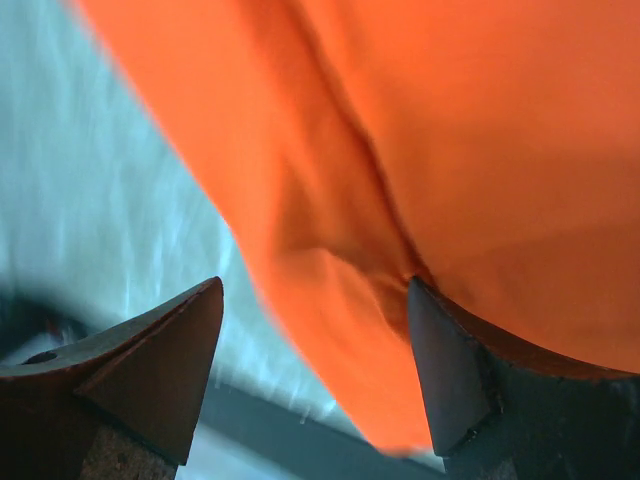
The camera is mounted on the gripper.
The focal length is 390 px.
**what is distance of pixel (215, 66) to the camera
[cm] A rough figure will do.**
13 cm.

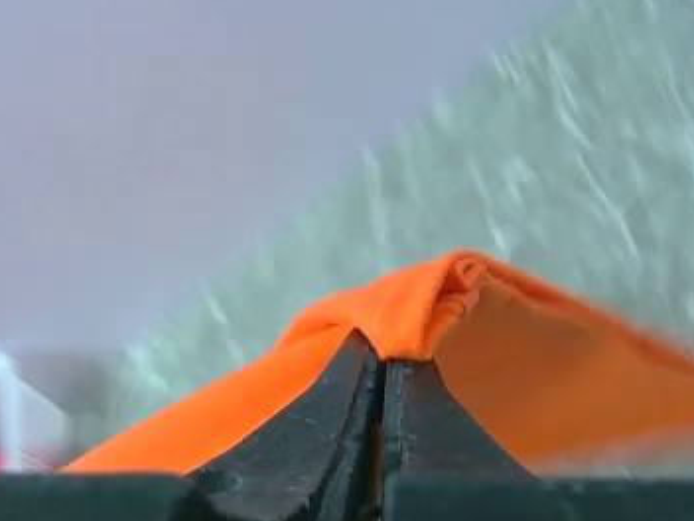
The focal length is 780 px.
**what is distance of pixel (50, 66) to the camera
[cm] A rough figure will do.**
66 cm.

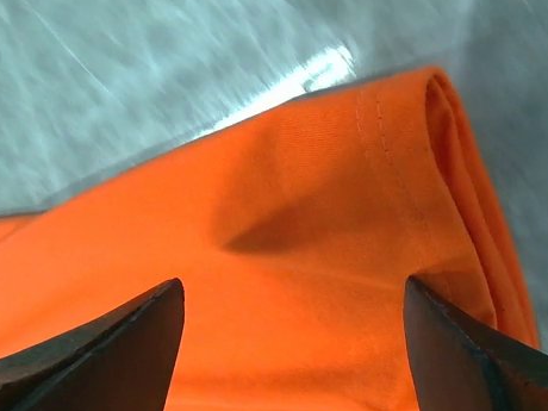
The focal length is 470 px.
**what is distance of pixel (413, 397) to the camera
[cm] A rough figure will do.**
16 cm.

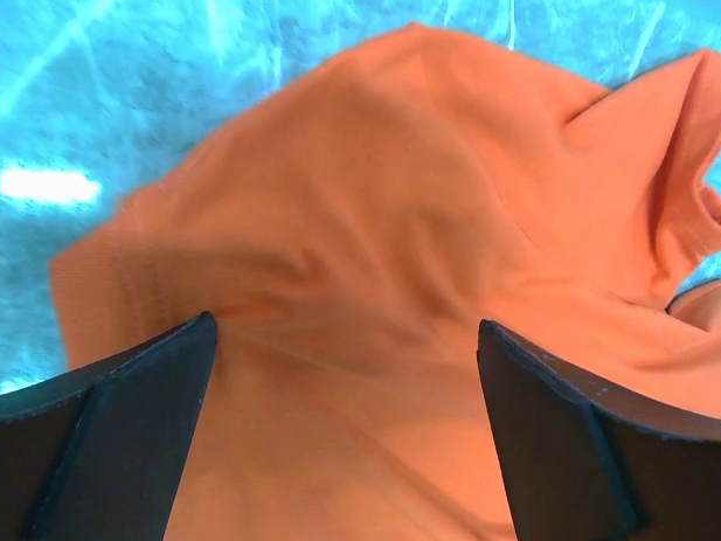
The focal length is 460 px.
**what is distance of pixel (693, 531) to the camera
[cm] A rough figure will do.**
6 cm.

